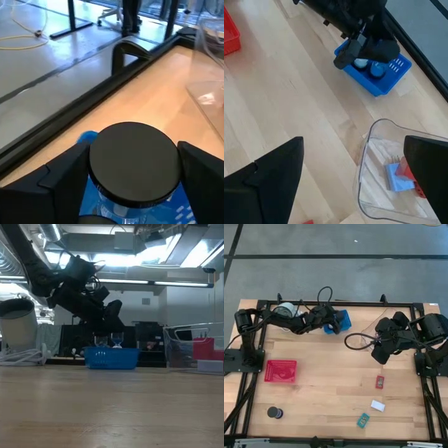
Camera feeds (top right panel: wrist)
Operator: What's the spacing between the jaw tips and the light-blue block located at [394, 177]? Give it in centimeters. Number only.
Robot: 34.6
